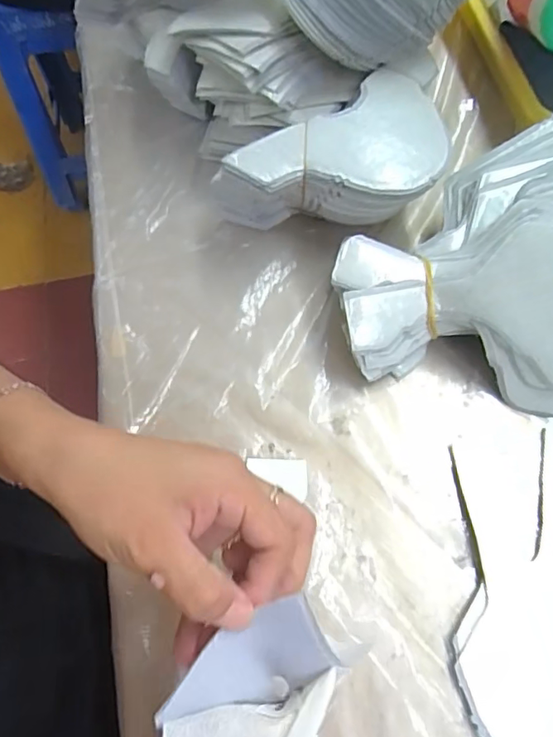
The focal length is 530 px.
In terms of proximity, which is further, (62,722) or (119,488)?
(62,722)

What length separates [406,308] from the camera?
0.329 metres

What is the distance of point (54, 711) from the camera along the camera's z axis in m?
0.336

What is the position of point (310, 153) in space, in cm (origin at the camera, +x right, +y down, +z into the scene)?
(2.2, -13.8, 34.6)

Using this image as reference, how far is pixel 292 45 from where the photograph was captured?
1.204 feet

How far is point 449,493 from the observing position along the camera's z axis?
1.066 ft

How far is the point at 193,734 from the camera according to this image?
200mm

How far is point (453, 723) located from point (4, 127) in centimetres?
168.5

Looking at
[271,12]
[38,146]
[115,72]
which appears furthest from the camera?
[38,146]

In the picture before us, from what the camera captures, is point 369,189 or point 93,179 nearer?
point 369,189

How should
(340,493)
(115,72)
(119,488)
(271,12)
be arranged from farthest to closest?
(115,72) → (271,12) → (340,493) → (119,488)

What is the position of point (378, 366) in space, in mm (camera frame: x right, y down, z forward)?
(66, -1, 339)

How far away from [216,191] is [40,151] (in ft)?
3.530

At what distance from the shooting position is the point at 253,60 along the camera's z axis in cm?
35.8

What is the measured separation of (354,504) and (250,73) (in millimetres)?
292

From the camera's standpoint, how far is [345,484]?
33.3 centimetres

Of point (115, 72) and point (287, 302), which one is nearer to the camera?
point (287, 302)

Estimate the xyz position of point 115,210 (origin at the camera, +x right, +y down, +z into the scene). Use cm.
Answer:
(-12.8, -12.5, 43.2)

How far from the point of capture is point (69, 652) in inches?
13.64

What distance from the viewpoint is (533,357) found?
1.029ft

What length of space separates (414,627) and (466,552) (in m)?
0.053

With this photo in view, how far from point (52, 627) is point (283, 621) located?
8.54 inches

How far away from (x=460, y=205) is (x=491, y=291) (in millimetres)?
85
